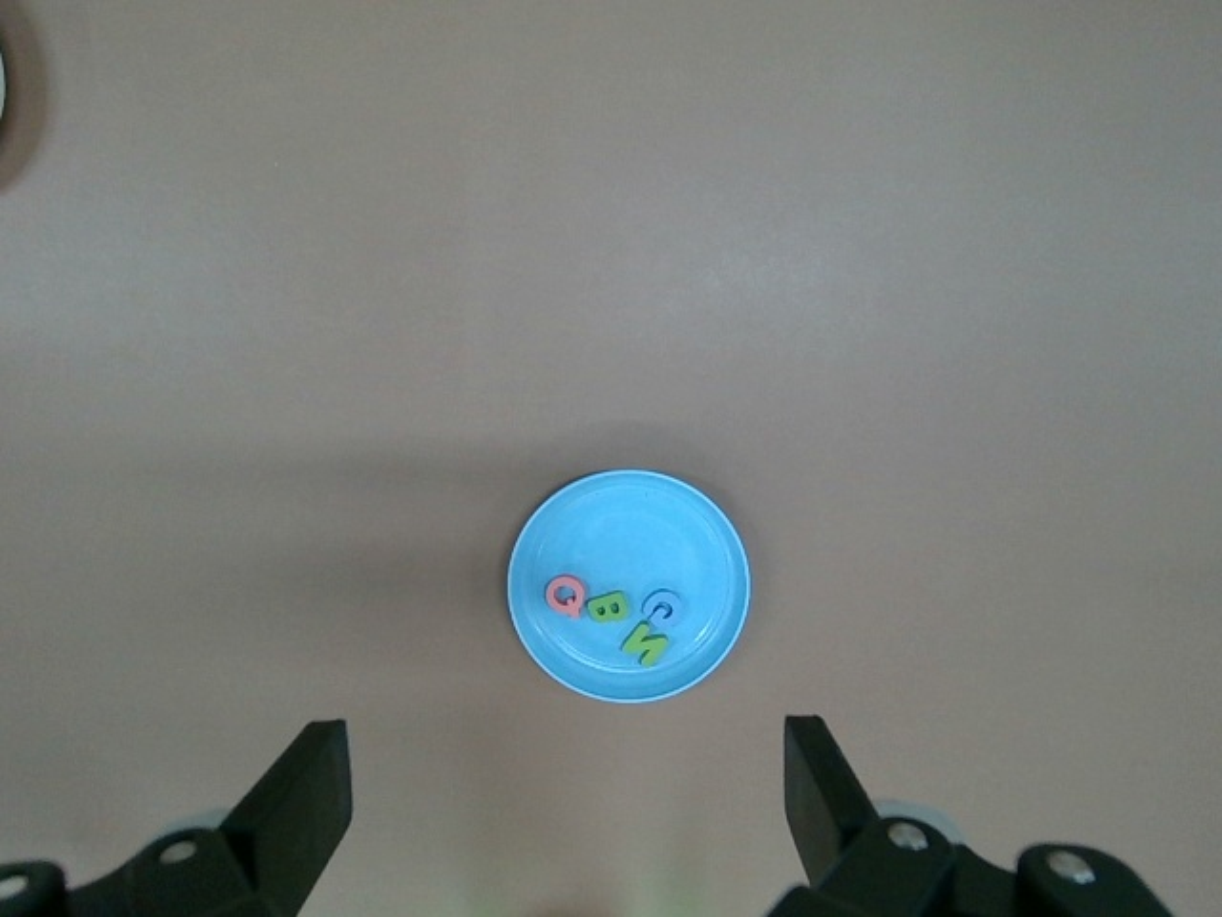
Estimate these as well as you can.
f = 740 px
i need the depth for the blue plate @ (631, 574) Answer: Approx. 62.3 cm.
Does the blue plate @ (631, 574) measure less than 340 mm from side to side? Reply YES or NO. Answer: YES.
